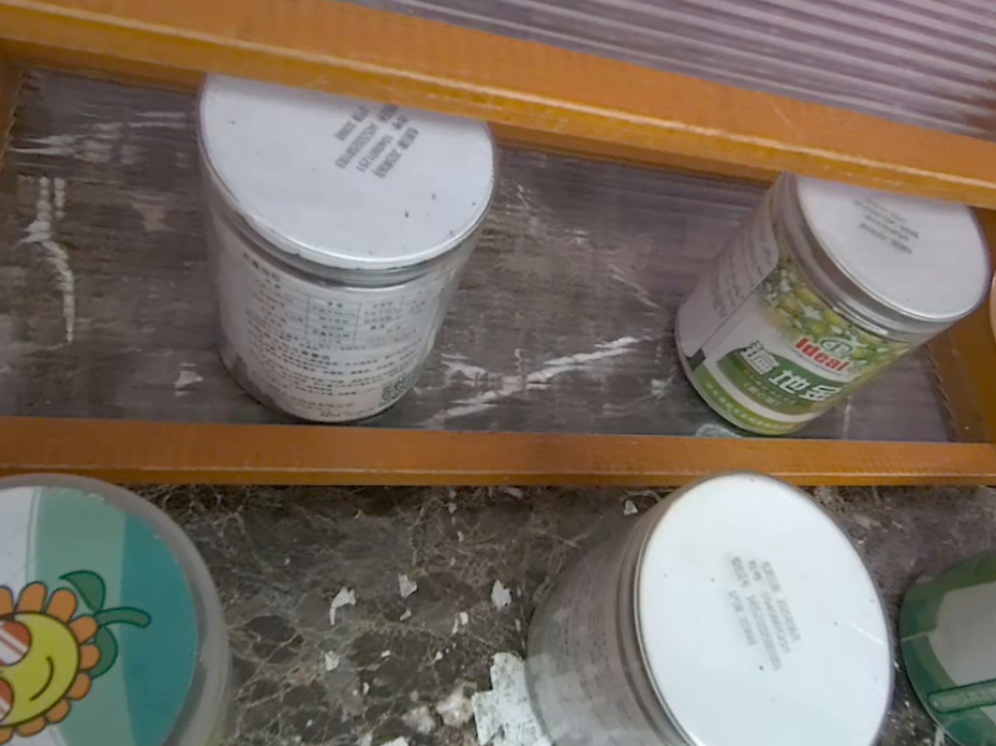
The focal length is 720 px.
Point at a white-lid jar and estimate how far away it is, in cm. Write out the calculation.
Pixel: (849, 270)
Edges: (764, 199), (881, 369)
Size in pixels = √((881 − 764)² + (369 − 199)²) = 206 px
Physical size ≈ 7.6 cm
Depth = focal length × physical size ÷ size in pixels = 720 × 7.6 ÷ 206 = 26.6 cm
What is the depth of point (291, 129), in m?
0.198
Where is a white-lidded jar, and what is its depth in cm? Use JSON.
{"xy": [348, 194], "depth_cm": 19.5}
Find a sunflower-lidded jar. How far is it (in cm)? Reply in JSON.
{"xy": [5, 662], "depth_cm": 15.7}
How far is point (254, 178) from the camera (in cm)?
18.8
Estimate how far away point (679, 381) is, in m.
0.351
